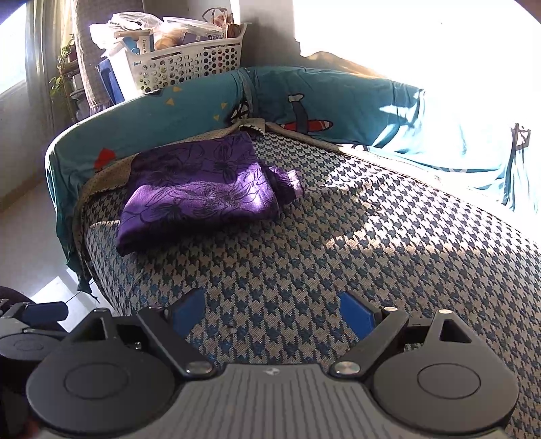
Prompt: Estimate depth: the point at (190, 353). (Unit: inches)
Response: about 2.5 inches

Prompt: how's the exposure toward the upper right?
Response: Badly overexposed, blown out to white.

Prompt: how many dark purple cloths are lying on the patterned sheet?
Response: There is one dark purple cloth on the sheet.

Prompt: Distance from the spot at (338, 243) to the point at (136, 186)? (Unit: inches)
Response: about 13.2 inches

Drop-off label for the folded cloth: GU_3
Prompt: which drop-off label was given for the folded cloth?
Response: The folded cloth's drop-off label is GU_3.

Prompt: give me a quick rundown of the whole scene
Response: A bed with a dark patterned sheet and a teal padded border fills most of the view, with a crumpled purple cloth lying on it. A light basket full of items stands behind the border at the upper left, near a curtain. Black gripper parts show along the bottom edge.

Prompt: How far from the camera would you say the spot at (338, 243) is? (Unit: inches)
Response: about 13.3 inches

